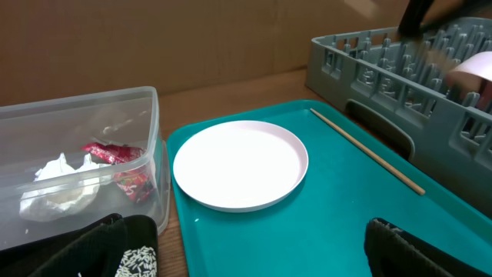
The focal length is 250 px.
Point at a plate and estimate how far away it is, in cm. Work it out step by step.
Position in the image: (240, 168)
Edge pixels: (174, 166), (307, 166)
Apparent size = 307 − 174 = 133 px
Real size ≈ 18.1 cm
Depth = focal length × real size / apparent size = 250 × 18.1 / 133 = 34.0 cm
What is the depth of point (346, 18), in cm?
64.6
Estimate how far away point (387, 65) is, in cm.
58.0
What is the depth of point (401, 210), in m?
0.29
